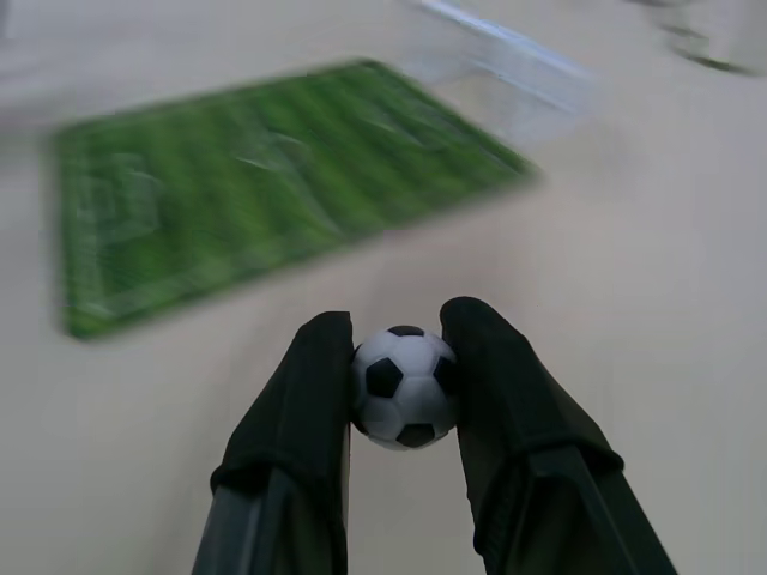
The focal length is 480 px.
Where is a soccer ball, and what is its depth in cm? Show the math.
Pixel: (403, 365)
Opposite edges: (405, 326), (405, 448)
Span in pixels = 448 − 326 = 122 px
Physical span ≈ 2.2 cm
Distance from the camera = focal length × physical span / span in pixels = 480 × 2.2 / 122 = 8.7 cm
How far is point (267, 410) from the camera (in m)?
0.066
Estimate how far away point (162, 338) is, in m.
0.203
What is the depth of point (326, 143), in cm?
30.7
